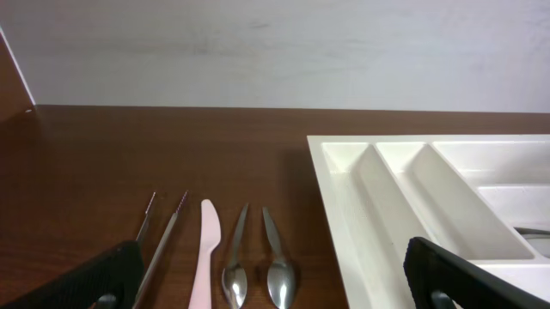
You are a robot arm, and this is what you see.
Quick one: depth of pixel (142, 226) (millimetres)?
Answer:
324 mm
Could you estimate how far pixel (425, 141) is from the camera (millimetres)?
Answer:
401 mm
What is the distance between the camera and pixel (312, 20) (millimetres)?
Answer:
530 mm
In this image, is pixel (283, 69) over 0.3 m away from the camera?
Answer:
Yes
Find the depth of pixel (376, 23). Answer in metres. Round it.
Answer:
0.53 m
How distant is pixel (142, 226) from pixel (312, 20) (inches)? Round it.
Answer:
18 in
